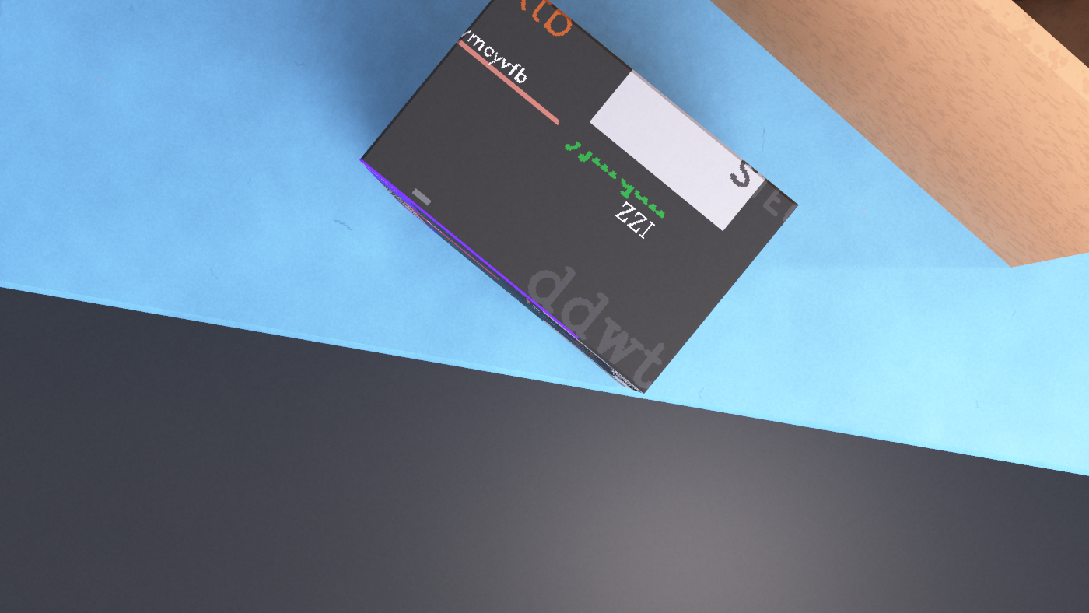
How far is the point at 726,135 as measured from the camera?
0.693 meters

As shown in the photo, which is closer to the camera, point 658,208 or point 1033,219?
point 658,208

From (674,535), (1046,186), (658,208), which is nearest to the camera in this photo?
(658,208)

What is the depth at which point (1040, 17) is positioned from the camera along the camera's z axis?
27.19 inches

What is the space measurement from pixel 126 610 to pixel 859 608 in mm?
487

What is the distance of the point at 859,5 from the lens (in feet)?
1.814

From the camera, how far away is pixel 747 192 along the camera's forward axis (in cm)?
53.1

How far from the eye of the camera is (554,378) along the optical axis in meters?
0.691

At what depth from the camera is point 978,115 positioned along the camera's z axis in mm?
557

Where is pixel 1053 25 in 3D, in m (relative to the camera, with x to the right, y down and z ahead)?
(0.168, -0.093, 0.691)

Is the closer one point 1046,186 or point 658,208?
point 658,208

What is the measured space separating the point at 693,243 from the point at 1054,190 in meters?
0.105

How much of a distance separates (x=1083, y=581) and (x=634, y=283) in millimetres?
945

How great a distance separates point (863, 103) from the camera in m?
0.650

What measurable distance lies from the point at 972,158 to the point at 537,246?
14.6 centimetres

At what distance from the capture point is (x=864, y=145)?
69.3cm

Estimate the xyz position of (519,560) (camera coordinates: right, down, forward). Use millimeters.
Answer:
(-17, 169, 1394)

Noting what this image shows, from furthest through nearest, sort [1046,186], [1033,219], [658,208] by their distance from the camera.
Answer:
1. [1033,219]
2. [1046,186]
3. [658,208]

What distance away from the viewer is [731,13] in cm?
68.6

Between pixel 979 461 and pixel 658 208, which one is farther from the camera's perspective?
pixel 979 461

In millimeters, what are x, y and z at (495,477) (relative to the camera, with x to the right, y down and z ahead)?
(-33, 114, 1396)

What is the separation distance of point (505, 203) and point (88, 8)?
0.745 feet

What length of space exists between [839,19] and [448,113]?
0.121 meters
